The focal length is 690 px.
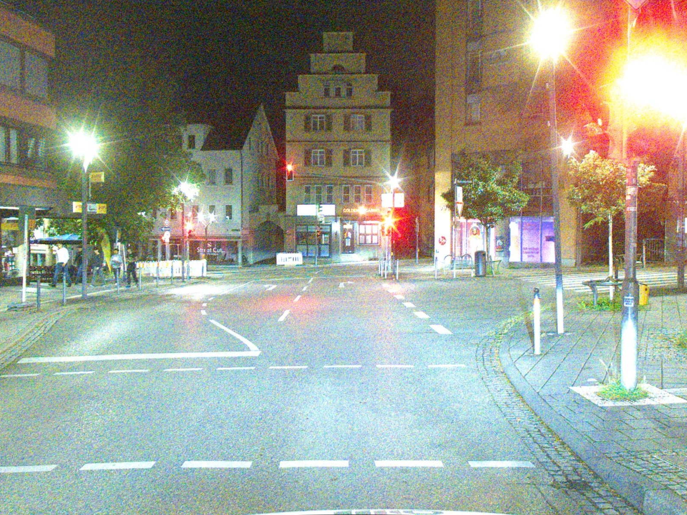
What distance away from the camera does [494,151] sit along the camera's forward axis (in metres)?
39.6

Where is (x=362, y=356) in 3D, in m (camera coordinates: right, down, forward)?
(0.28, 1.37, 10.05)

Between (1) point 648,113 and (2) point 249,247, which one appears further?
(2) point 249,247

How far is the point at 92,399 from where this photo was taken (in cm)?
735

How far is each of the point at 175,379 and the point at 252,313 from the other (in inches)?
356

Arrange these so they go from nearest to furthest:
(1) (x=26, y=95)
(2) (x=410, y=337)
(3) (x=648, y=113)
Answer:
1. (3) (x=648, y=113)
2. (2) (x=410, y=337)
3. (1) (x=26, y=95)

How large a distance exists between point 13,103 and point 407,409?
25.8m

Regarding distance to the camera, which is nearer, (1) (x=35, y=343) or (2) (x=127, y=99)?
(1) (x=35, y=343)

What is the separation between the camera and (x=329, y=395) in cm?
744

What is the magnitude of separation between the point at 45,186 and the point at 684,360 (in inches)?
1076

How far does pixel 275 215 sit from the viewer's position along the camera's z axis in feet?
207

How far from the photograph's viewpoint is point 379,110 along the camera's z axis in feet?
202

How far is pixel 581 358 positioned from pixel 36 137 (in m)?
28.2

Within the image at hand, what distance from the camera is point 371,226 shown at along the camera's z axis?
6378 cm

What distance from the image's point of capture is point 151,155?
33.1m

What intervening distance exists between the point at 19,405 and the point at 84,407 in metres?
0.72

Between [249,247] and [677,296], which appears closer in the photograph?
[677,296]

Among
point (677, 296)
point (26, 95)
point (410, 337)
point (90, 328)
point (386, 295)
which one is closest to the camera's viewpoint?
point (410, 337)

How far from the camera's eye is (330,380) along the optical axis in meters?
8.24

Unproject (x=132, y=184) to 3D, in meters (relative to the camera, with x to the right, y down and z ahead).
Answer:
(-11.18, -3.68, 36.76)

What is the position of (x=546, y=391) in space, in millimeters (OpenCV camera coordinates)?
(2171, 1363, 7386)

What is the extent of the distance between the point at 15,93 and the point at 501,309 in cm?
2155

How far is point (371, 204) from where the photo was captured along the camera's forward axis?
6246cm
